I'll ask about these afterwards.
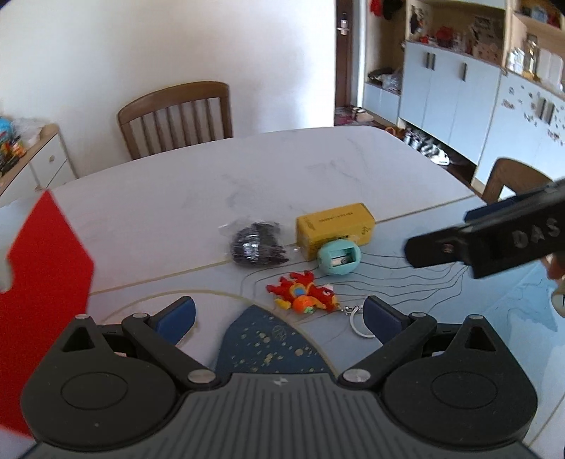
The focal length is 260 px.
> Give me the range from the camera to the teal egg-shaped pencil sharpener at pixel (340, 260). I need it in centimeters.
Approximately 22.3 cm.
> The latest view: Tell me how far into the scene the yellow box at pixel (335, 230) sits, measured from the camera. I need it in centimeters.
Approximately 23.0 cm.
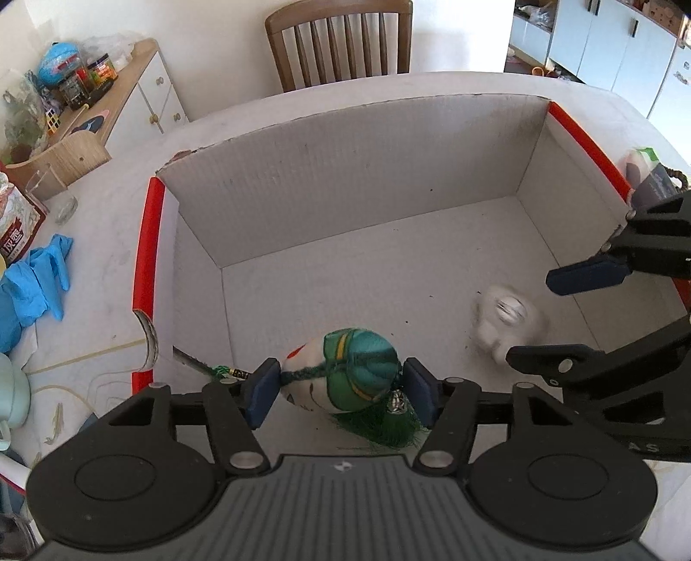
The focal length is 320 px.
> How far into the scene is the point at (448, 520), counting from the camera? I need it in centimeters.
Approximately 4.1 cm.
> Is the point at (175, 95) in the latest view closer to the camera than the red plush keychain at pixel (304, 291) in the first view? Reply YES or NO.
NO.
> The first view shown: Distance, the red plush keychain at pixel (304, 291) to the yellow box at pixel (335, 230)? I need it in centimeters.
Approximately 6.3 cm.
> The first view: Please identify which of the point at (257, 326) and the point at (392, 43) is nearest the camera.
The point at (257, 326).
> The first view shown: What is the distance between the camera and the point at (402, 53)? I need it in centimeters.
Approximately 203.7 cm.
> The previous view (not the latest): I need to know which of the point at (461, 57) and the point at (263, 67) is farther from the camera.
The point at (461, 57).
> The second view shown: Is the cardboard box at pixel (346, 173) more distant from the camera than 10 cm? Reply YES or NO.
YES.
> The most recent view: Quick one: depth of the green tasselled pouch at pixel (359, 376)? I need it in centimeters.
Approximately 12.1 cm.
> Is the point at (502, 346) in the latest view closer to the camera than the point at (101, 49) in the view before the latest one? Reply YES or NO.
YES.
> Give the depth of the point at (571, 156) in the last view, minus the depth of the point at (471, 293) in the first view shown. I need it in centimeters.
-3.1 cm.
